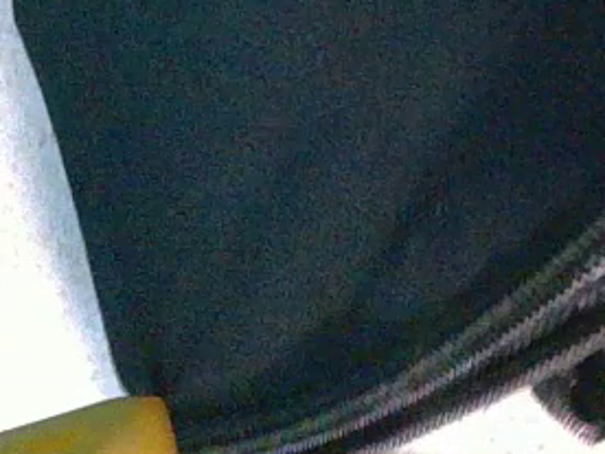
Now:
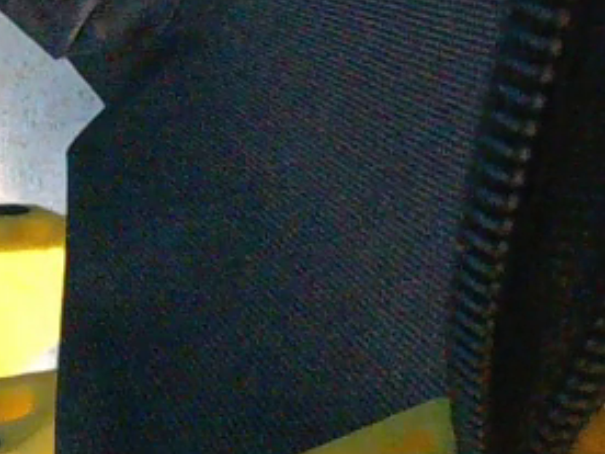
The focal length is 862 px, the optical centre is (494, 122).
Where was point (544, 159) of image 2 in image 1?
moved
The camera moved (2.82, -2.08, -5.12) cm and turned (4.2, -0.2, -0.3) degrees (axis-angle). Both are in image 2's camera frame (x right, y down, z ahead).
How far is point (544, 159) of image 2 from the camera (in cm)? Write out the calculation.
In image 1: it moved, so can't triangulate
Depth by eye ≈ 7.0 cm
